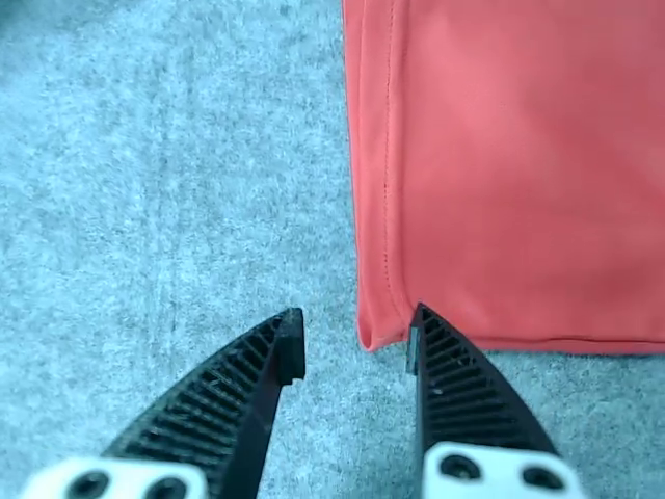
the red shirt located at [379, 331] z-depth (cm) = 18.5
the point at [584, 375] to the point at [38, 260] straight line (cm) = 23.0
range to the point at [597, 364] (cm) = 18.6
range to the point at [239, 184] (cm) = 19.8
